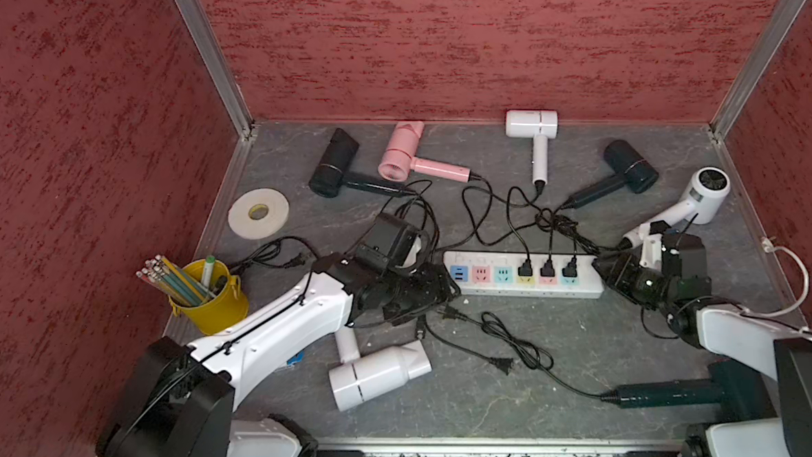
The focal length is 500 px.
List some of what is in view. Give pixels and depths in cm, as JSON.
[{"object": "bundle of pencils", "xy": [159, 271], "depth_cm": 78.1}, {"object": "white tape roll", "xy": [258, 213], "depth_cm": 105.8}, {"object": "black hair dryer", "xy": [330, 175], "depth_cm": 106.6}, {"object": "white square hair dryer", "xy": [540, 125], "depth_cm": 115.5}, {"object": "white hair dryer front", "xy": [359, 378], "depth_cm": 78.7}]
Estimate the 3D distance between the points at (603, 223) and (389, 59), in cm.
58.8
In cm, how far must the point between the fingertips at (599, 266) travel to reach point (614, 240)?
10.8
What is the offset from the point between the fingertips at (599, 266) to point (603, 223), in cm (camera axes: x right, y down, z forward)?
4.2, -6.8, 11.5
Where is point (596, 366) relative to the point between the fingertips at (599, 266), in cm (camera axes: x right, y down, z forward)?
-2.3, 16.2, -6.9
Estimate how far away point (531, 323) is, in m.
0.915
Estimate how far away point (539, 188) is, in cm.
109.9
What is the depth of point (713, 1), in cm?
100.5
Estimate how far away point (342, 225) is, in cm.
104.9
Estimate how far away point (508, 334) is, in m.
0.893
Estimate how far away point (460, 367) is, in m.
0.865
